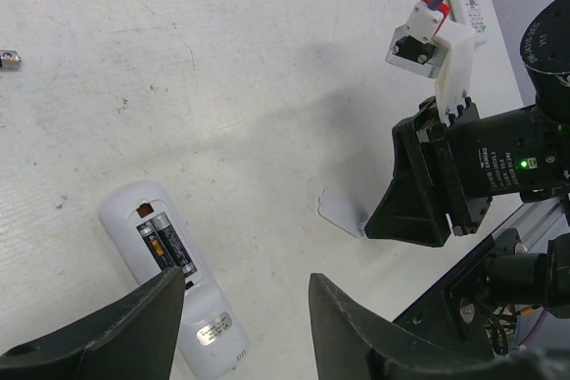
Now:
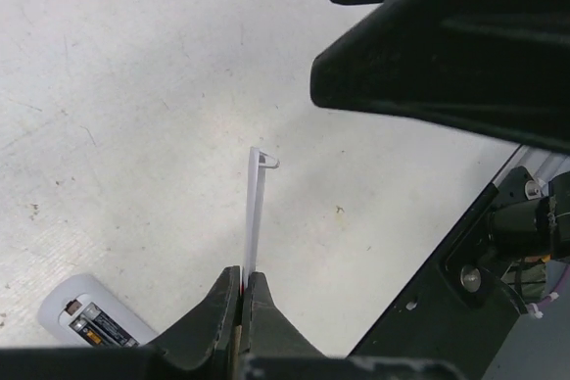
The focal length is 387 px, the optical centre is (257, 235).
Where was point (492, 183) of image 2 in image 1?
[491, 235]
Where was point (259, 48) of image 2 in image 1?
[345, 45]
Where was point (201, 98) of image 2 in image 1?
[292, 66]
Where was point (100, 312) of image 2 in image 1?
[169, 225]
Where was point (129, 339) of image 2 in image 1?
[189, 262]
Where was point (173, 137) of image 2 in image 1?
[262, 90]
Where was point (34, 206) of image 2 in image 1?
[124, 100]
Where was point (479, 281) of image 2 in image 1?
[472, 315]
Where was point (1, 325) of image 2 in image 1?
[59, 207]
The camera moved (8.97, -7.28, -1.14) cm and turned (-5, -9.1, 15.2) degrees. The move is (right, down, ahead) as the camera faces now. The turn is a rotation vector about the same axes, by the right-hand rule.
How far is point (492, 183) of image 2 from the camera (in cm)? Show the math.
Match in image 1: (491, 235)
Lens distortion: small
Corrected for the turn = (491, 235) rotated by (5, 9.1, -15.2) degrees = (573, 121)
Parallax in x = 573 − 492 = 81 px
Pixels from centre = 573 − 257 = 316 px
Depth = (focal length × move right − pixels from centre × move ahead) / parallax = (387 × 8.97 − 316 × (-1.14)) / 81 = (3471.39 − (-360.24)) / 81 = 3831.63 / 81 = 47.3 cm
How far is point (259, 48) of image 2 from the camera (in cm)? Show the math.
Match in image 1: (345, 45)
Lens distortion: small
Corrected for the turn = (345, 45) rotated by (5, 9.1, -15.2) degrees = (354, -35)
Parallax in x = 354 − 259 = 95 px
Pixels from centre = 354 − 257 = 97 px
Depth = (focal length × move right − pixels from centre × move ahead) / parallax = (387 × 8.97 − 97 × (-1.14)) / 95 = (3471.39 − (-110.58)) / 95 = 3581.97 / 95 = 37.7 cm
